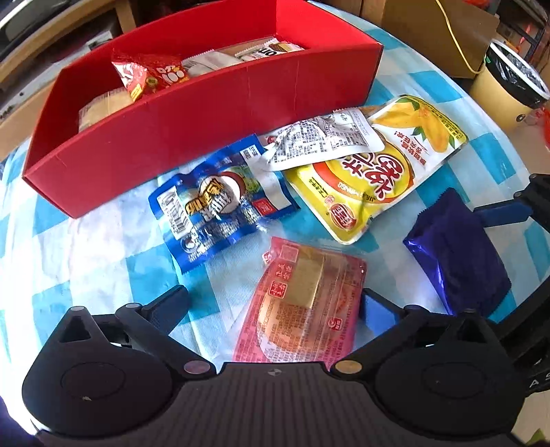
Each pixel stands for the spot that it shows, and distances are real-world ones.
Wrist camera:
**I want to know how far pixel 278,310 is from pixel 333,315. Use a full sentence.**
In the real scene, pixel 278,310 and pixel 333,315 are separated by 28mm, point to point.

**Tell me if pixel 103,281 is farther away than pixel 333,387.**
Yes.

**Which is nearer to the camera, would you say: pixel 131,335 or pixel 333,315? Use a full sentence.**
Pixel 131,335 and pixel 333,315 differ in depth, and the closer of them is pixel 131,335.

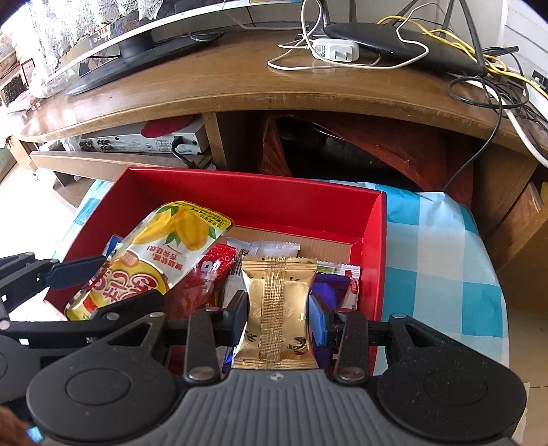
**I want to know how far pixel 288,22 is from pixel 293,273. Use a full sentence.**
In the real scene, pixel 288,22 and pixel 293,273 are separated by 594mm, point to point.

**Tell me if pixel 351,262 is farther away than pixel 397,336.**
Yes.

**Which is nearer to the camera, would you say: pixel 167,221 or pixel 465,197? Use a full sentence.**
Pixel 167,221 and pixel 465,197 differ in depth, and the closer of them is pixel 167,221.

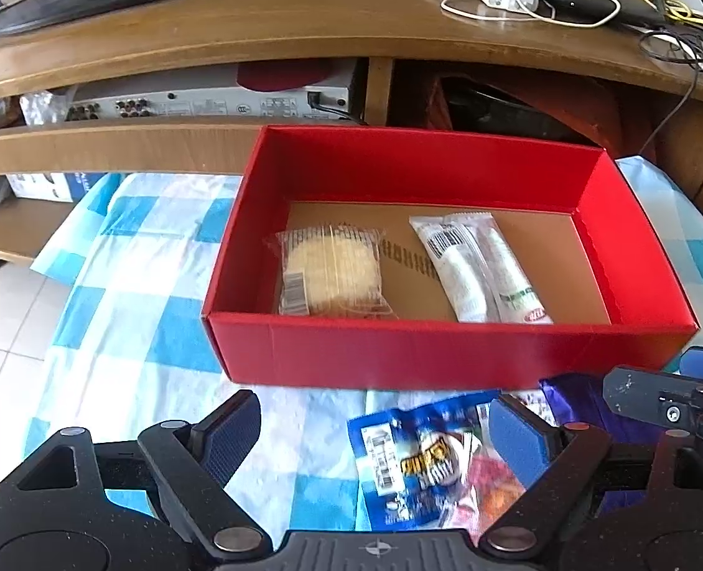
**I want to know how far pixel 493,97 is from pixel 290,50. Use a full sentence.**
In the real scene, pixel 493,97 and pixel 290,50 are separated by 231mm, point to point.

**Tell me if pixel 493,97 is farther away than pixel 232,280.**
Yes.

**Which is nearer to the camera, would you say: pixel 473,524 or pixel 290,50? Use a full sentence.**
Pixel 473,524 and pixel 290,50 differ in depth, and the closer of them is pixel 473,524.

